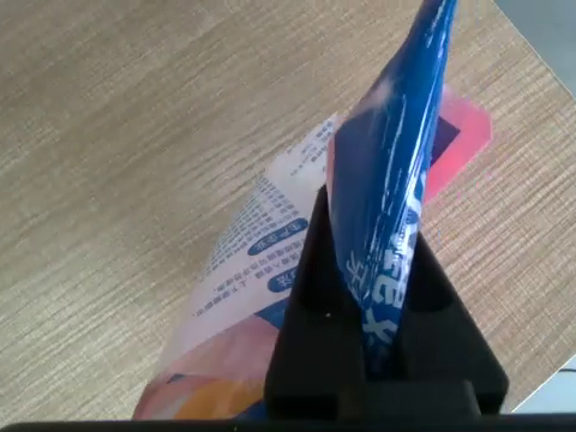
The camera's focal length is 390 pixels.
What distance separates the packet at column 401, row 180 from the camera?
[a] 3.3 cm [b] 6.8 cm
b

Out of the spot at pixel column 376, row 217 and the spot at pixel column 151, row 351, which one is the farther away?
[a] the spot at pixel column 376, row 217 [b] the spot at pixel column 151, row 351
b

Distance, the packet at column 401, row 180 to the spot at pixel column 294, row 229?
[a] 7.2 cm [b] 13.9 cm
a

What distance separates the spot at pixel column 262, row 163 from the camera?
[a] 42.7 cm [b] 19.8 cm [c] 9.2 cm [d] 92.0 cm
b

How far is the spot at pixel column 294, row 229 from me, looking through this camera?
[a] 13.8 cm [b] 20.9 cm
a

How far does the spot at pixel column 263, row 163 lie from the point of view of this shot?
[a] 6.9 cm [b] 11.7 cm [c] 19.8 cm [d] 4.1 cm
c

